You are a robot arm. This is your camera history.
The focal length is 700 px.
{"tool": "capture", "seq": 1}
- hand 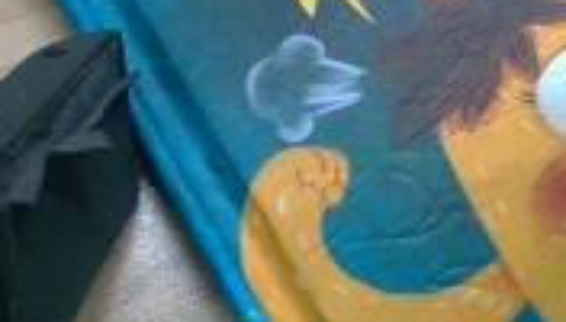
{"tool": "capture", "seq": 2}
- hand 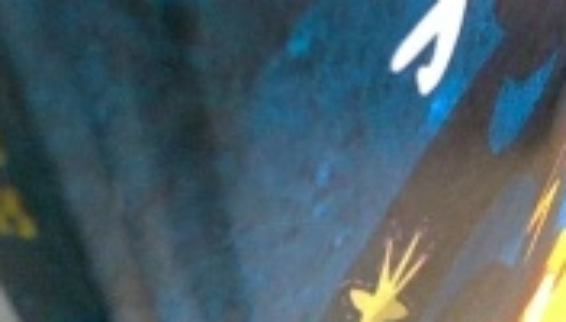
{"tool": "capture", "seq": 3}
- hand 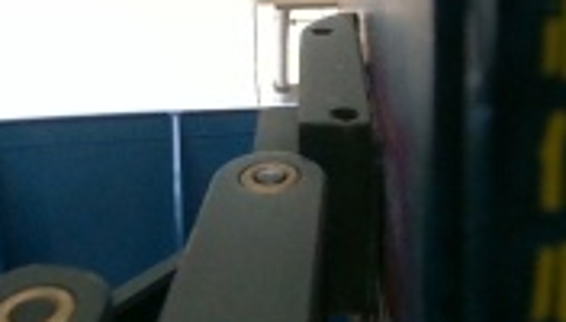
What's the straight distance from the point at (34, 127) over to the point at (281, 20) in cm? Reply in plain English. Around 144.1cm.
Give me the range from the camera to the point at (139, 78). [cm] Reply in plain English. The point at (139, 78) sits about 170.9cm away.
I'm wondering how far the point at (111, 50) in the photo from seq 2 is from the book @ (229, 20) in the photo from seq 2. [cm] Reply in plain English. Close to 0.8cm.
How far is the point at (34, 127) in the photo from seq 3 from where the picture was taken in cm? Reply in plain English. I'd say 32.0cm.
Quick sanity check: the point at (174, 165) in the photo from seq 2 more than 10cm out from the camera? No.
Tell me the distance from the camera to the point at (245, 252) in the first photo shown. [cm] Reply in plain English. The point at (245, 252) in the first photo shown sits about 8.7cm away.
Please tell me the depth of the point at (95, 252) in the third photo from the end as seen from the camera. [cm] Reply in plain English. Roughly 8.1cm.
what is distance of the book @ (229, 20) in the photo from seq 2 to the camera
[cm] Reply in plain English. That's 4.2cm.
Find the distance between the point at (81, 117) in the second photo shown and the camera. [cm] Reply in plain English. 3.8cm.
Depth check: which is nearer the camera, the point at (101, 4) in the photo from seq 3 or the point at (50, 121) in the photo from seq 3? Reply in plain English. It looks like the point at (50, 121) in the photo from seq 3 is nearer.
